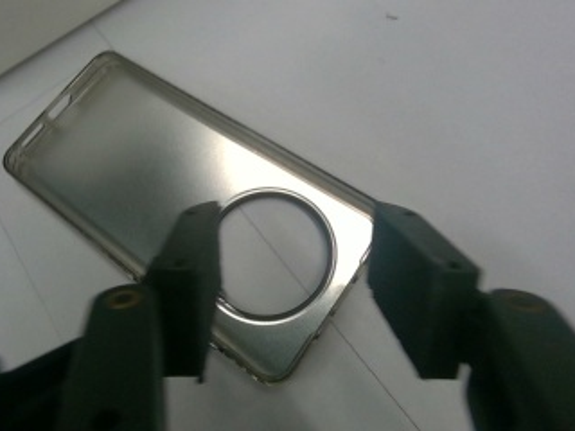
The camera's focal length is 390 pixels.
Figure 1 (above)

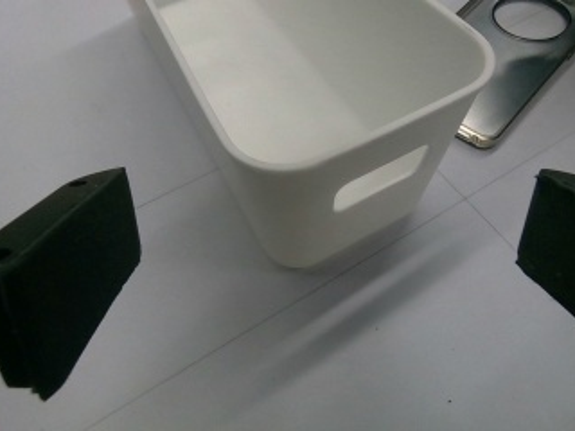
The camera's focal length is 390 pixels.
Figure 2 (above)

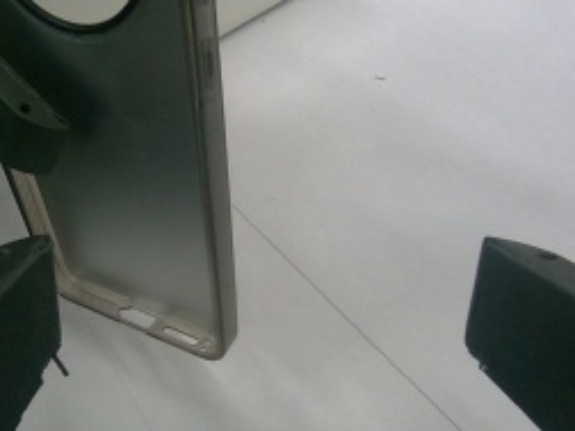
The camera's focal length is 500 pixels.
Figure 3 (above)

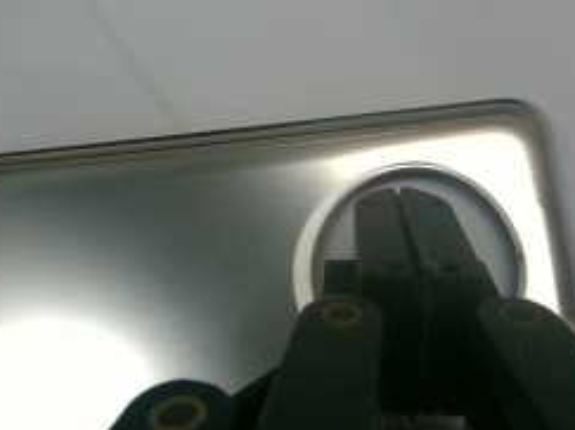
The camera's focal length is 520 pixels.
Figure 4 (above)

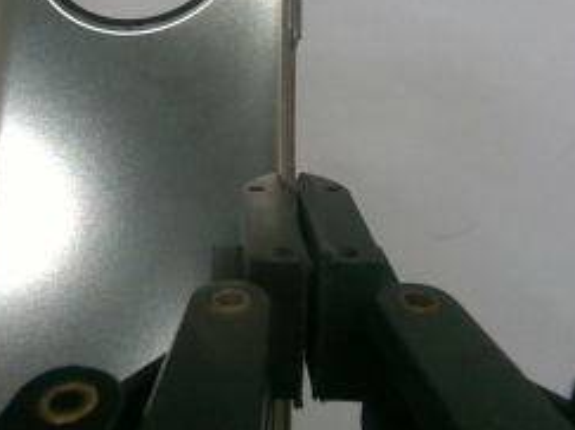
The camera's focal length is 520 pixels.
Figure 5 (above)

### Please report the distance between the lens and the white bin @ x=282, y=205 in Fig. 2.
About 13.0 cm

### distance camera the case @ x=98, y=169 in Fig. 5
About 9.7 cm

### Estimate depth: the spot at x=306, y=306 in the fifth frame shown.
About 7.8 cm

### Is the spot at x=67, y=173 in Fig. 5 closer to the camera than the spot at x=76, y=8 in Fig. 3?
Yep

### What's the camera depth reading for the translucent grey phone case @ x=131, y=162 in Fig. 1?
About 17.9 cm

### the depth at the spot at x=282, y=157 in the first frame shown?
About 17.5 cm

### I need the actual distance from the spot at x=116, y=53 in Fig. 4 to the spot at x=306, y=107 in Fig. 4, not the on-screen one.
About 6.3 cm

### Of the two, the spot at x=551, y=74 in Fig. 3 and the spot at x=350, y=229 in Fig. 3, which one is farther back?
The spot at x=551, y=74 in Fig. 3

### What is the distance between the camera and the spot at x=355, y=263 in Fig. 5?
About 7.3 cm

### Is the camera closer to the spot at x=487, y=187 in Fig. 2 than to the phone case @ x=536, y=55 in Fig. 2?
Yep

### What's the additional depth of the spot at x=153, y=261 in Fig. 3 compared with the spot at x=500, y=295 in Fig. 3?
About 9.1 cm

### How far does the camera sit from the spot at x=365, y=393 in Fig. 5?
About 7.9 cm

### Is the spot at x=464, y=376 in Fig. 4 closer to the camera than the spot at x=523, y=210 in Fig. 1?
Yep

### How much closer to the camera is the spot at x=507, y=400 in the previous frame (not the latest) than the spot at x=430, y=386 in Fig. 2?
10.6 cm

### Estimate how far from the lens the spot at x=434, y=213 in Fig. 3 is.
About 24.3 cm

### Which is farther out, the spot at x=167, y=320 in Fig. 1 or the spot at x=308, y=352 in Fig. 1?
The spot at x=308, y=352 in Fig. 1

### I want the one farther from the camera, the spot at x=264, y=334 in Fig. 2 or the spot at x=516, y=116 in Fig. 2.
The spot at x=516, y=116 in Fig. 2

